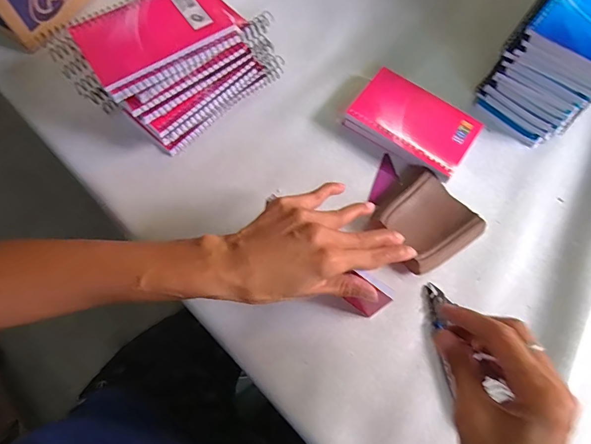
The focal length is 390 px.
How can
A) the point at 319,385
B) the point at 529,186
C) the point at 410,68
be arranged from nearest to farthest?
the point at 319,385 < the point at 529,186 < the point at 410,68

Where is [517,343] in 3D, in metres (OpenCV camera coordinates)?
(0.134, 0.073, 0.238)

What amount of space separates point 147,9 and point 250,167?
18.2cm

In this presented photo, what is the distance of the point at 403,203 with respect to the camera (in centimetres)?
41.0

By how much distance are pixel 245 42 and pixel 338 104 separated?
0.431 feet

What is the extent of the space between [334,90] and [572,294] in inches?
13.39

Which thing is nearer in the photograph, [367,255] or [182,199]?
[367,255]

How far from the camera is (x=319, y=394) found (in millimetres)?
360

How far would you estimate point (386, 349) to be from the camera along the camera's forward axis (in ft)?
1.228

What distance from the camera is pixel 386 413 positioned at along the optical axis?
352mm

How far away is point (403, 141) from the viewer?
1.412ft

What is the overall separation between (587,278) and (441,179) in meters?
0.175

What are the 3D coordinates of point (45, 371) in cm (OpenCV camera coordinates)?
(-76.8, 45.8, 121.2)

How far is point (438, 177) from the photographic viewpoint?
1.413 ft

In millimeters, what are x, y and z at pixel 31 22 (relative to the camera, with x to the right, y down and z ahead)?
(-313, -237, 467)

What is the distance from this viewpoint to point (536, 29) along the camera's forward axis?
380 millimetres

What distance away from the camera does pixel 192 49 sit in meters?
0.367

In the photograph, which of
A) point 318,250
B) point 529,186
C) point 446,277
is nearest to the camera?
point 318,250

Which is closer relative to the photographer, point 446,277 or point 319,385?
point 319,385

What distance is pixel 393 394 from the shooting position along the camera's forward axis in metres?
0.358

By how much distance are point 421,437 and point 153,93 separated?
39.6 cm

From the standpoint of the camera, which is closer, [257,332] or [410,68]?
[257,332]

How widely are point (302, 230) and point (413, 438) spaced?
21.3 cm
